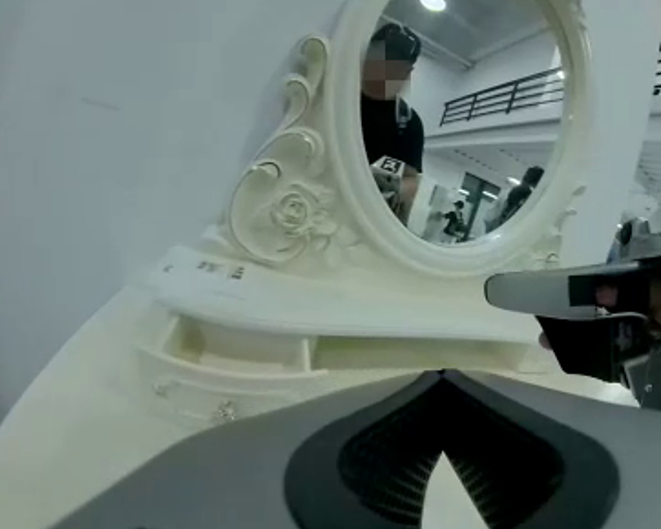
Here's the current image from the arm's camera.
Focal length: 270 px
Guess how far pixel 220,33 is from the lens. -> around 32.3 centimetres
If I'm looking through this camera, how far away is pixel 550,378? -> around 42.3 centimetres
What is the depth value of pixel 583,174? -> around 40.9 centimetres
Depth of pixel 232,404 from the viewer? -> around 24.7 centimetres
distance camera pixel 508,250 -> around 45.7 centimetres
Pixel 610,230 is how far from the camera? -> around 52.6 centimetres
